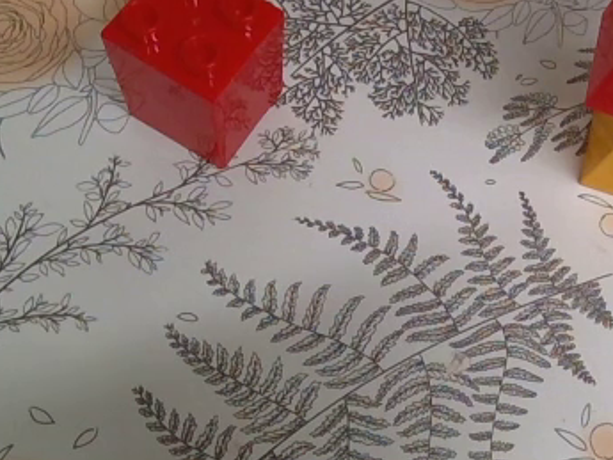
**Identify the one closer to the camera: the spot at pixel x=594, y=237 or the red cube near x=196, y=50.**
the red cube near x=196, y=50

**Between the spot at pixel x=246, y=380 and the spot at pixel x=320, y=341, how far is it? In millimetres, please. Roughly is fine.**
around 22 mm

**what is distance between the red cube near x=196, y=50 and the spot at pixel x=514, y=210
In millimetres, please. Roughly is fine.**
around 101 mm

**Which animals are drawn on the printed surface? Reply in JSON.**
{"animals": null, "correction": "No animals are visible; the print shows plants such as ferns, leafy sprigs and a flower."}

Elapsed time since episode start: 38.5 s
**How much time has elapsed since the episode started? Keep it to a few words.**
38.5 s

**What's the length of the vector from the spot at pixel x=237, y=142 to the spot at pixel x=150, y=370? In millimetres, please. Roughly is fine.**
around 67 mm

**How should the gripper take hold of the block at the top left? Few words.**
Grip opposite side faces, avoid the studs.

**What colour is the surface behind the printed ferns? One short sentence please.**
The surface is white or off-white.

